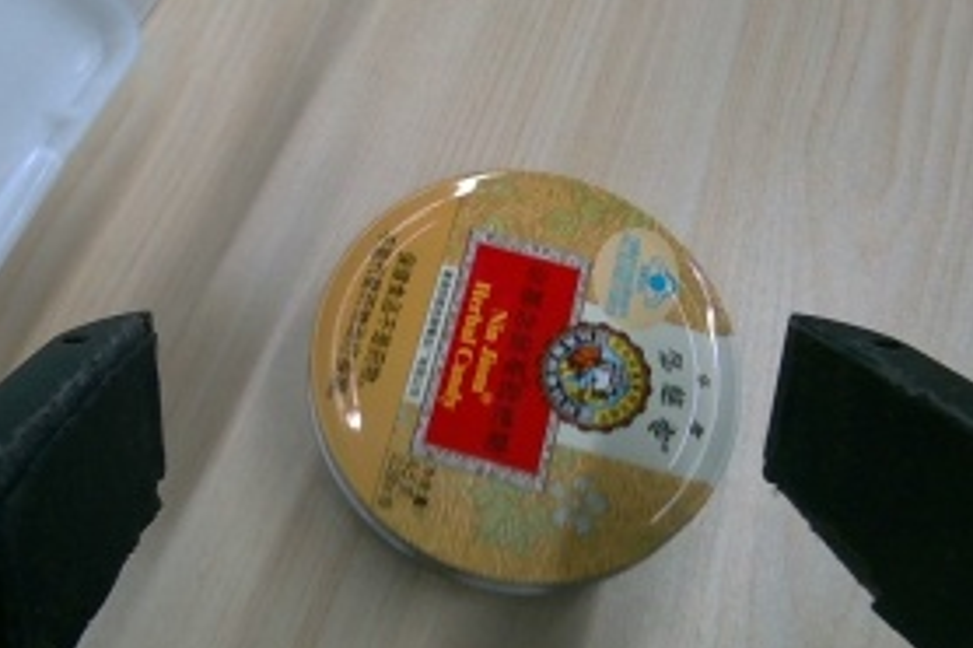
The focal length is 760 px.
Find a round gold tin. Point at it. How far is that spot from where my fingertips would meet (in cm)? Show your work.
Where the fingertips would meet: pixel (464, 355), depth ≈ 11.4 cm
Round gold tin: pixel (516, 355), depth ≈ 12.3 cm
Ahead = object depth − fingertip depth = 12.3 − 11.4 = 0.9 cm
Right of the fingertips ≈ 0.9 cm
Down from the fingertips ≈ 0.1 cm
Distance = √(ahead² + right² + down²) = √(0.9² + 0.9² + 0.1²) = 1.3 cm
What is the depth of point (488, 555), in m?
0.111
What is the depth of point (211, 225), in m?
0.158
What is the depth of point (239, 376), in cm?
14.6
